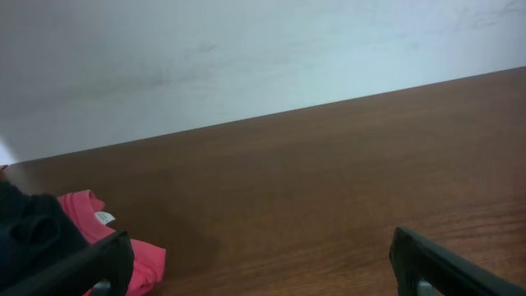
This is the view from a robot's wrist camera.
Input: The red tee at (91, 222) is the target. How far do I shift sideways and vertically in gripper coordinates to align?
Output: left by 17.6cm, down by 11.4cm
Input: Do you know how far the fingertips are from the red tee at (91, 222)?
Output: 25.1cm
